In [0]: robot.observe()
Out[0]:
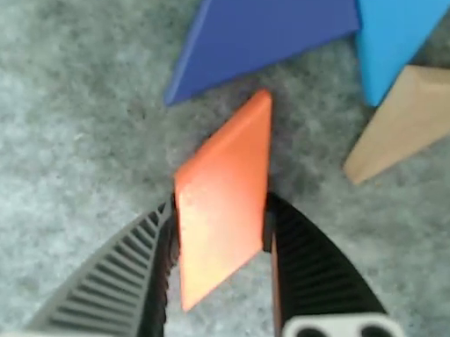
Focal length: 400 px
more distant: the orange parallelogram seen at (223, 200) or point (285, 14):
the orange parallelogram seen at (223, 200)
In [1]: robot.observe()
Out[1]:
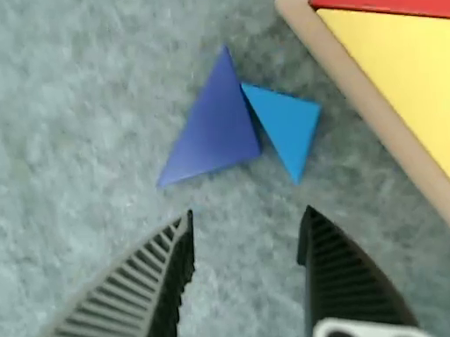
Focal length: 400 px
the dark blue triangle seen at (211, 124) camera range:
16.0 cm
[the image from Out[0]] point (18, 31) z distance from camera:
8.5 cm
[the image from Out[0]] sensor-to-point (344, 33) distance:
8.2 cm
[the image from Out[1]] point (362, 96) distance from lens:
15.4 cm
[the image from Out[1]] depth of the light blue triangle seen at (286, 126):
15.6 cm
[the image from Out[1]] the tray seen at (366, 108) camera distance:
15.6 cm
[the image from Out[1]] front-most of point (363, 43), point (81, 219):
point (363, 43)
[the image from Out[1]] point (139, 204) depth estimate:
17.2 cm
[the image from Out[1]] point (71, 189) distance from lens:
17.4 cm
